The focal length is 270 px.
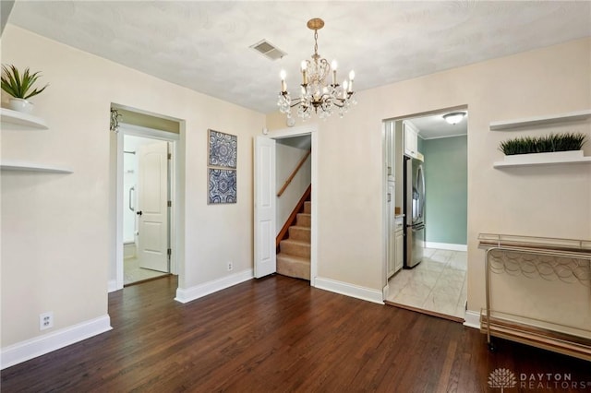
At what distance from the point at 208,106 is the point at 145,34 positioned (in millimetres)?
1341

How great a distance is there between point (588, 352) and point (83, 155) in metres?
4.25

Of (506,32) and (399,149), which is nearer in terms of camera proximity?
(506,32)

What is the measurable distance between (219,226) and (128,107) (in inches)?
68.2

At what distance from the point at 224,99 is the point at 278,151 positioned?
1364 mm

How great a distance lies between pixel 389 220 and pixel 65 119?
3757 millimetres

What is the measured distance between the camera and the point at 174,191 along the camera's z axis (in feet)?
13.9

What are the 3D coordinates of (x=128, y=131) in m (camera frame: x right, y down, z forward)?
(-2.29, -0.89, 3.66)

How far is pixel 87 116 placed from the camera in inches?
94.3

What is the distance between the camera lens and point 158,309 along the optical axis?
9.71 ft

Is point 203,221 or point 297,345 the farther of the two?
point 203,221

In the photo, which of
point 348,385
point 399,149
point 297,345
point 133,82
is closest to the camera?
point 348,385

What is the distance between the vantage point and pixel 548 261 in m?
2.28

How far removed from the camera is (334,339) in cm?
235

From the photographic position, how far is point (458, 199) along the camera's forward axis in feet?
19.6

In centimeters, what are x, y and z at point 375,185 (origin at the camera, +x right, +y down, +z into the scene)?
(96, -13, 319)

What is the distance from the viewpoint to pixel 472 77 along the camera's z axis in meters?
2.60

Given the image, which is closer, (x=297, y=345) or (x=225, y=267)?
(x=297, y=345)

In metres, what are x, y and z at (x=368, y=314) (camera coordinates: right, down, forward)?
(0.78, 1.26, 2.84)

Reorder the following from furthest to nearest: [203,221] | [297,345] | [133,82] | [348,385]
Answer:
[203,221] > [133,82] > [297,345] > [348,385]

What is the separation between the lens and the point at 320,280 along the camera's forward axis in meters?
3.62

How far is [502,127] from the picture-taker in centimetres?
241

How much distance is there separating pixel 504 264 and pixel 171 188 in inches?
172
